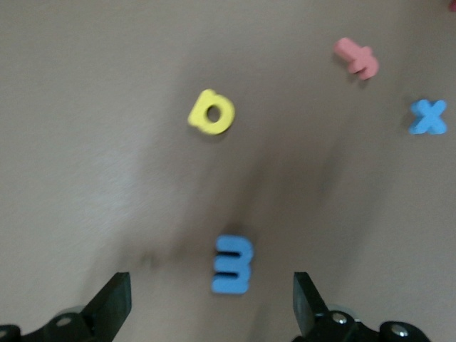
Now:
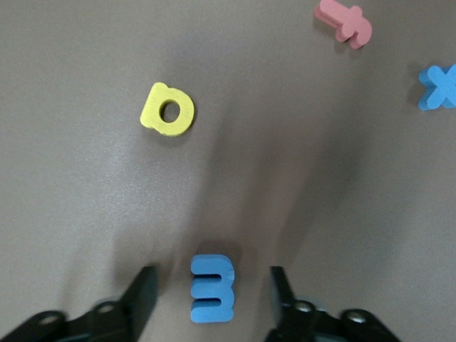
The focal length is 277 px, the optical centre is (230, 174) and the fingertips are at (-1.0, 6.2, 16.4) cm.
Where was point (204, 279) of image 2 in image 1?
[226, 256]
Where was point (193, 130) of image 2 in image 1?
[230, 130]
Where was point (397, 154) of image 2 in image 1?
[389, 167]
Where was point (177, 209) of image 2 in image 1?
[209, 195]
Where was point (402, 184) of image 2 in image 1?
[391, 192]
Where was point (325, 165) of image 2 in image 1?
[331, 171]
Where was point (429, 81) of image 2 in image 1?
[418, 111]
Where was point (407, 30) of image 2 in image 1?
[405, 70]
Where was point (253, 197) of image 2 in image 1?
[273, 191]
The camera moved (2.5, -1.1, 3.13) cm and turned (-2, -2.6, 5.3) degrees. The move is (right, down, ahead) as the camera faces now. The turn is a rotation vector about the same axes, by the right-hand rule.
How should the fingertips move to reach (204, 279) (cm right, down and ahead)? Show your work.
Match in image 1: (226, 256)
Lens distortion: small
Without the rotation = (226, 256) rotated by (2, 2.6, -5.3) degrees = (246, 245)
Parallax in x = 246 - 204 = 42 px
Pixels from centre = 246 - 230 = 16 px
Depth = (focal length * move right - pixels from centre * move ahead) / parallax = (277 * 2.5 - 16 * 3.13) / 42 = (692.5 - 50.08) / 42 = 642.42 / 42 = 15.3 cm
Right of the camera = (x - centre x) * depth / focal length = (204 - 230) * 15.3 / 277 = -1.4 cm
Down from the camera = (y - centre y) * depth / focal length = (279 - 174) * 15.3 / 277 = 5.8 cm
From the fingertips = (right, down, depth) - fingertips = (-1.4, 5.8, 15.3) - (-1.0, 6.2, 16.4) = (-0.4, -0.4, -1.1) cm
Would closing now pinch that exact spot? yes
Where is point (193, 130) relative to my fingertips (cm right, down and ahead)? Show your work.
Match in image 1: (230, 130)
Lens distortion: small
Without the rotation = (230, 130) rotated by (2, 2.6, -5.3) degrees = (238, 120)
Parallax in x = 238 - 193 = 45 px
Pixels from centre = 238 - 230 = 8 px
Depth = (focal length * move right - pixels from centre * move ahead) / parallax = (277 * 2.5 - 8 * 3.13) / 45 = (692.5 - 25.04) / 45 = 667.46 / 45 = 14.8 cm
Right of the camera = (x - centre x) * depth / focal length = (193 - 230) * 14.8 / 277 = -2.0 cm
Down from the camera = (y - centre y) * depth / focal length = (130 - 174) * 14.8 / 277 = -2.4 cm
From the fingertips = (right, down, depth) - fingertips = (-2.0, -2.4, 14.8) - (-1.0, 6.2, 16.4) = (-1.0, -8.6, -1.6) cm
Would closing now pinch that exact spot? no
